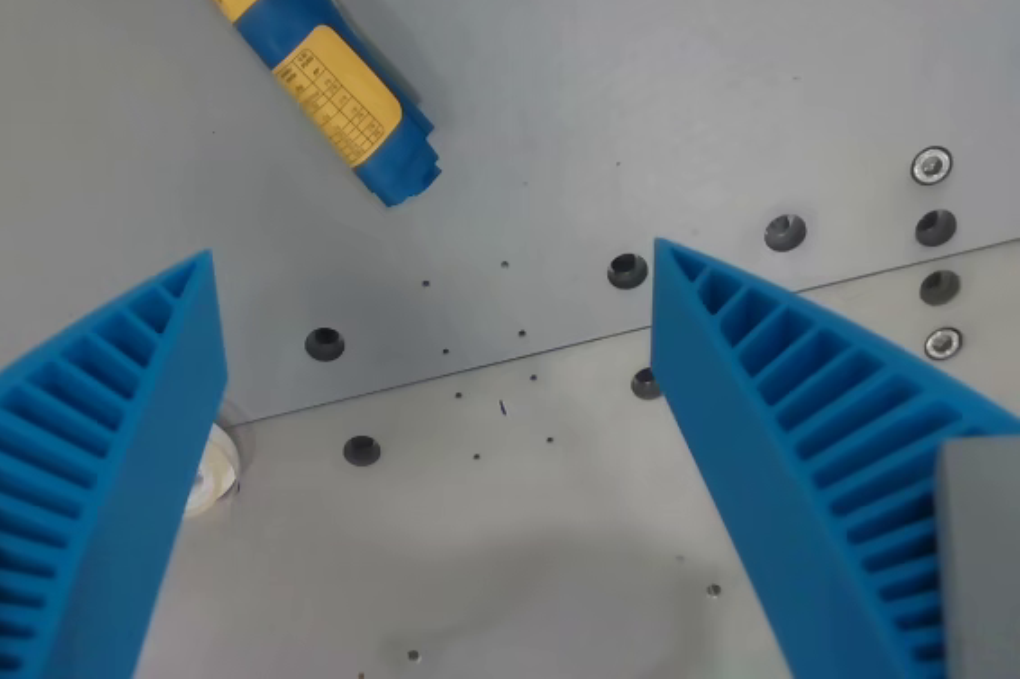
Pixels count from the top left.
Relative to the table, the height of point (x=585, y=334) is 0 millimeters.
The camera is 432 millimeters above the table.
